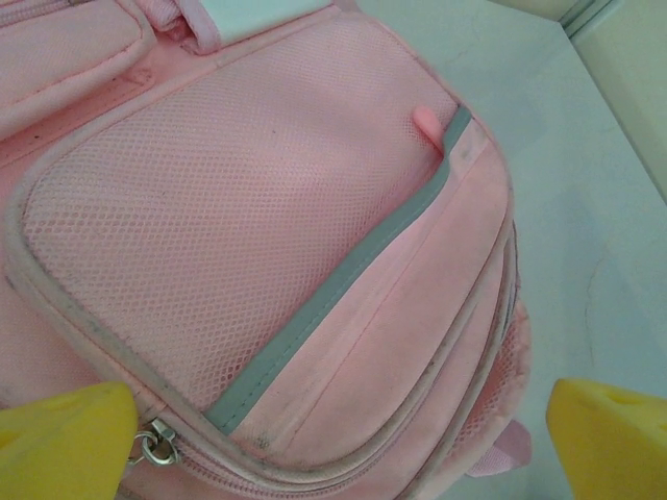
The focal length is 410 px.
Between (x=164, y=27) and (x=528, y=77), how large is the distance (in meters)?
0.50

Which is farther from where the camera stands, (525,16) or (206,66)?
(525,16)

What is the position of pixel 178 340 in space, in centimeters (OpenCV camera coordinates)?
(-4.7, 2.7, 12.3)

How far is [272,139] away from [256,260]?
2.11 inches

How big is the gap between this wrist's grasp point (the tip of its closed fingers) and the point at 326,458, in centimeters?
5.0

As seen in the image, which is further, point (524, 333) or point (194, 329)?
point (524, 333)

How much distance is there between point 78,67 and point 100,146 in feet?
0.10

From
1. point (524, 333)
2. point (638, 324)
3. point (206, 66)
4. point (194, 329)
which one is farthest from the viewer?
point (638, 324)

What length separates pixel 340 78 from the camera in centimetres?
20.3

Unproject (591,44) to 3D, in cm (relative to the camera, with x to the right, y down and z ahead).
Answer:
(41.5, -33.1, 65.4)

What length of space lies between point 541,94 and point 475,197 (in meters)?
0.40

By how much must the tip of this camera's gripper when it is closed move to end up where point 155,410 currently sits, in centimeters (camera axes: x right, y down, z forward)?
(-5.0, 0.9, 1.7)

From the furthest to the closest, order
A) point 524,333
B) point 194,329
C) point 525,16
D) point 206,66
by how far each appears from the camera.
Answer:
point 525,16, point 524,333, point 206,66, point 194,329

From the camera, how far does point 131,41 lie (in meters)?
0.15

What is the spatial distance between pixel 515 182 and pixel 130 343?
0.40m

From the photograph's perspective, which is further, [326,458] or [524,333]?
[524,333]

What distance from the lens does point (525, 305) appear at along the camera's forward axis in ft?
1.16

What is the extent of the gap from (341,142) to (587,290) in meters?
0.34

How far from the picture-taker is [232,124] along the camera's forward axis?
0.16m

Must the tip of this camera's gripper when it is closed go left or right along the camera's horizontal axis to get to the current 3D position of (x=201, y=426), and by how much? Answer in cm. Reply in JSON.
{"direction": "left", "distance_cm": 3.8}

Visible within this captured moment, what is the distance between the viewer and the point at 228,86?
168 millimetres

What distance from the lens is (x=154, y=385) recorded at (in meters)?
0.11

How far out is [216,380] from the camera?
12.3cm

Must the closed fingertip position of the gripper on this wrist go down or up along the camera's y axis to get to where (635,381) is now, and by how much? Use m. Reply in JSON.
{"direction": "down", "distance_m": 0.089}

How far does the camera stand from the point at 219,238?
14.0 centimetres

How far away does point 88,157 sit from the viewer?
0.13 m

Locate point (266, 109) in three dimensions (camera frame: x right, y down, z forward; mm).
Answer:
(-28, -58, 171)
